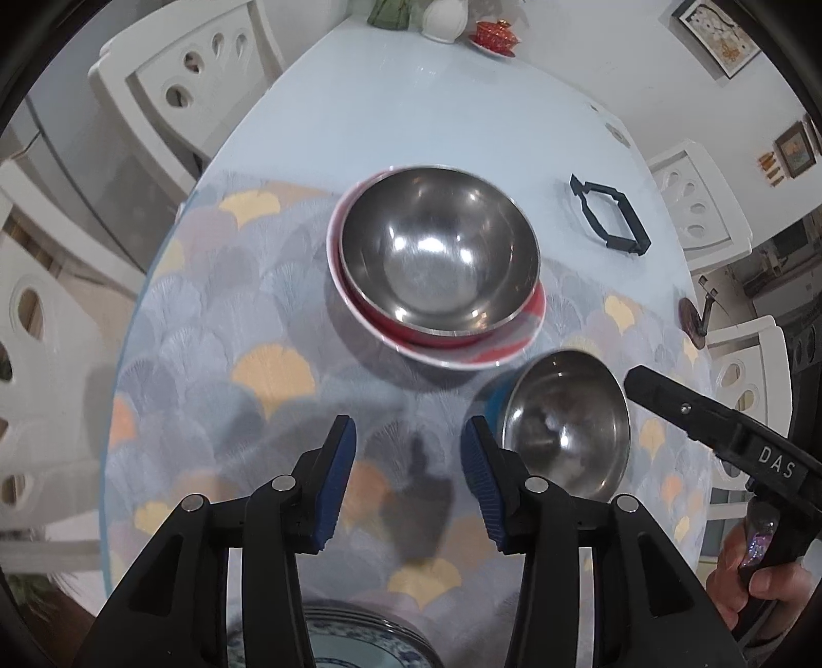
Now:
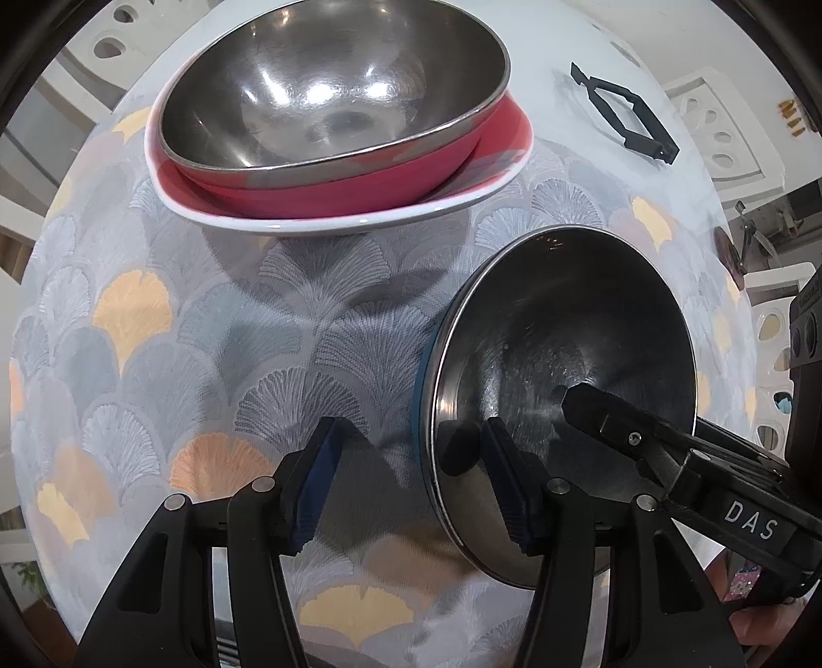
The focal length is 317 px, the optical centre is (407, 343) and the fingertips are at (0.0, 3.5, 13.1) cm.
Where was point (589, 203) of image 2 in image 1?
[573, 309]
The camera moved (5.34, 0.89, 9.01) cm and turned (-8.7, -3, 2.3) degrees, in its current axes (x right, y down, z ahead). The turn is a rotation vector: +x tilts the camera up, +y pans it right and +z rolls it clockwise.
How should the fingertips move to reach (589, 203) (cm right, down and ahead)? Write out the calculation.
In image 1: (573, 309)
Lens distortion: too large to triangulate
Depth by eye ≈ 16.0 cm
Right of the camera ≈ 11.4 cm
Down from the camera ≈ -8.8 cm
Offset = (right, down, depth) - fingertips = (11.4, -8.8, 16.0) - (0.0, 3.5, 13.1) = (11.4, -12.3, 2.9) cm
Between the fingers? no
